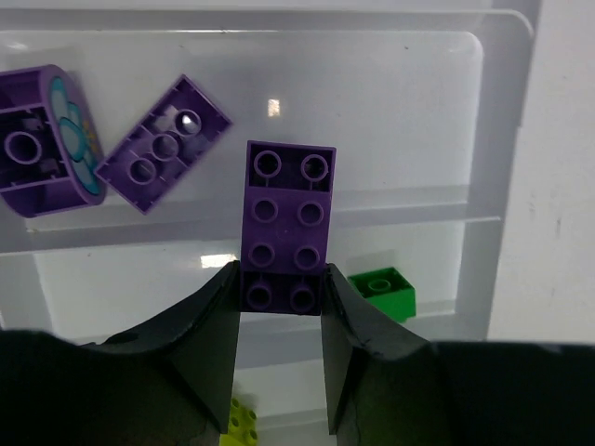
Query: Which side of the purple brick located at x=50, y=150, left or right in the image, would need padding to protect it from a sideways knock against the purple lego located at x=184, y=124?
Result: right
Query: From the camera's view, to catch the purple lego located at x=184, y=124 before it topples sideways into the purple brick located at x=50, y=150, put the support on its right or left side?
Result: left
